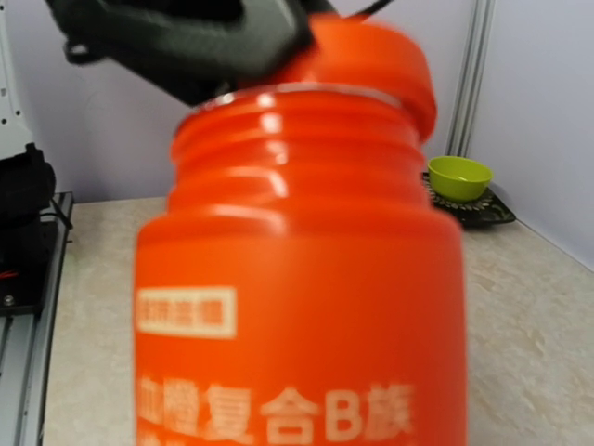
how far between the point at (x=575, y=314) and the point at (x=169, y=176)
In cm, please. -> 64 centimetres
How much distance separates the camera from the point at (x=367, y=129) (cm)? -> 6 centimetres
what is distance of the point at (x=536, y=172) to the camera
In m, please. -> 0.76 metres
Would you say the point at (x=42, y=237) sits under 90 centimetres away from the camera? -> yes
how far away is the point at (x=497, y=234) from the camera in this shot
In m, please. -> 0.71 metres
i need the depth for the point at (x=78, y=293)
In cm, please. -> 50 centimetres
